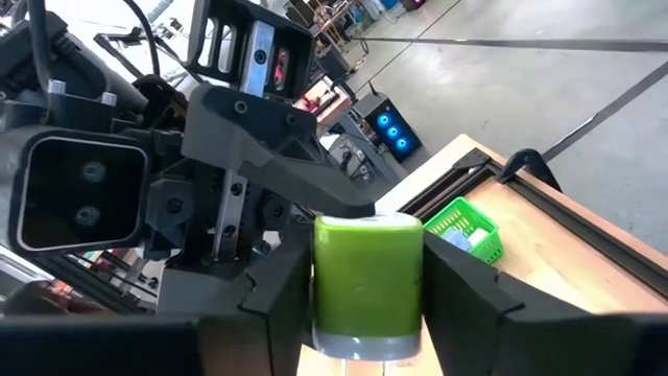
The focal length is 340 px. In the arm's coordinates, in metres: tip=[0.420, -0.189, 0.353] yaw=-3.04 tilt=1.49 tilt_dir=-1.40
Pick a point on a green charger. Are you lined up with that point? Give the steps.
Green charger: at (367, 325)
Going straight down, the gripper lands at: (365, 243)
Offset right in the picture ≈ -0.005 m
Offset up in the picture ≈ -0.027 m
Picture right, in the arm's axes = (cos(yaw), sin(yaw)) = (cos(-3.04), sin(-3.04)) = (-0.995, -0.101)
Picture up, in the arm's axes = (-sin(yaw), cos(yaw)) = (0.101, -0.995)
Move = offset right * picture right + offset up * picture up = -0.005 * (-0.995, -0.101) + (-0.027) * (0.101, -0.995) = (0.002, 0.027) m
Goal = tip + move = (0.420, -0.189) + (0.002, 0.027) = (0.422, -0.162) m
Distance to move = sqrt(0.002^2 + 0.027^2) = 0.027 m
Lined up (within 0.02 m)? 0.027 >= 0.02, so no
